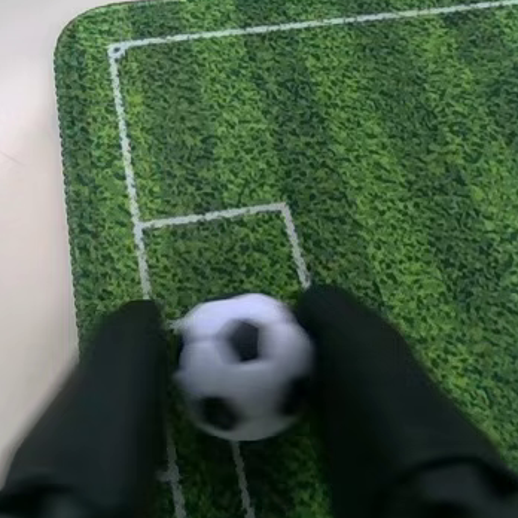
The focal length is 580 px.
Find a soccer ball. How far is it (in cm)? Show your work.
Position in the image: (244, 363)
Edge pixels: (244, 295), (244, 441)
Apparent span = 441 - 295 = 146 px
Physical span ≈ 2.2 cm
Distance = focal length * physical span / apparent span = 580 * 2.2 / 146 = 8.7 cm
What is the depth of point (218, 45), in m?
0.132
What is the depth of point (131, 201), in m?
0.114
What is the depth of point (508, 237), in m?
0.113
